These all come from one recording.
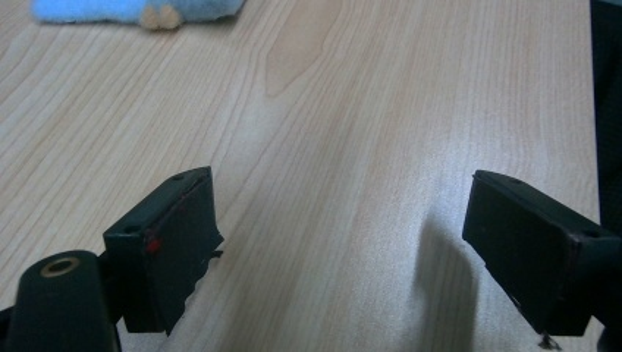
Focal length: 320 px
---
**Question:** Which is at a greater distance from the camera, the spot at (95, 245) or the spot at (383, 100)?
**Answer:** the spot at (383, 100)

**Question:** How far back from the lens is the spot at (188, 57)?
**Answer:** 14.5 centimeters

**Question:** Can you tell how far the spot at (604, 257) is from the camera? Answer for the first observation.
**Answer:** 5.9 centimeters

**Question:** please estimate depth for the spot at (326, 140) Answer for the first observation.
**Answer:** 12.4 centimeters

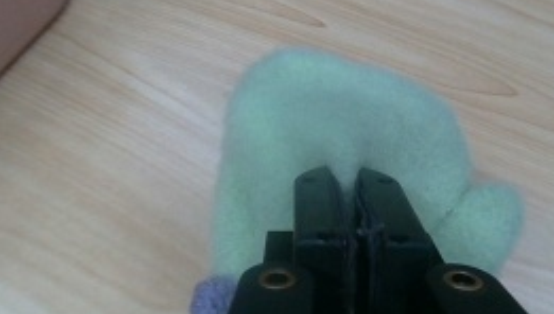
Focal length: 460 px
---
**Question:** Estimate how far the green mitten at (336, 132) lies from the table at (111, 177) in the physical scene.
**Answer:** 10.1 centimeters

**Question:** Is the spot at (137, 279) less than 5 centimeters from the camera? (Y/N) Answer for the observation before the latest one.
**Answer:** N

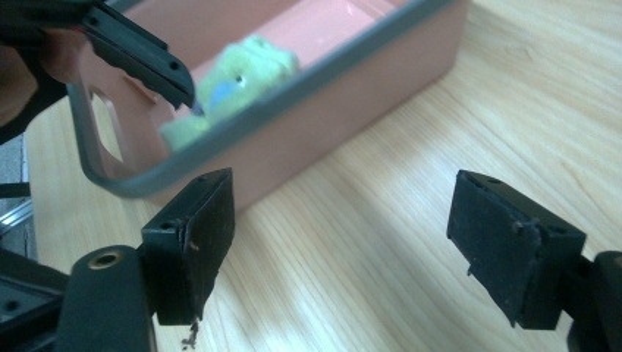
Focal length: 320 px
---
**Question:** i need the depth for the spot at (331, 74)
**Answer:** 17.0 centimeters

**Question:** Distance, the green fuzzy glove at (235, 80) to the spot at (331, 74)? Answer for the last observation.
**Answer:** 9.1 centimeters

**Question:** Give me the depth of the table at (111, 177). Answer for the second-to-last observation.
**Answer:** 20.4 centimeters

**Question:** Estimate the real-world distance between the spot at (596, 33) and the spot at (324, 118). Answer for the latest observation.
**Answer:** 21.2 centimeters

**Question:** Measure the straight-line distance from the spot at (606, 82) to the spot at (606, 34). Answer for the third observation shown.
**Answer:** 4.5 centimeters

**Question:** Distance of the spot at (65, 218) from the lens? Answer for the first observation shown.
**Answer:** 11.2 centimeters

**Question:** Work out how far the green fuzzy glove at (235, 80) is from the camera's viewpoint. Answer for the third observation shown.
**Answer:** 23.1 centimeters

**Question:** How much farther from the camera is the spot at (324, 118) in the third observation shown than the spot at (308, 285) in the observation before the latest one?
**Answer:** 12.8 centimeters

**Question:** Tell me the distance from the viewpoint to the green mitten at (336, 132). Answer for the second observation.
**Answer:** 20.8 centimeters

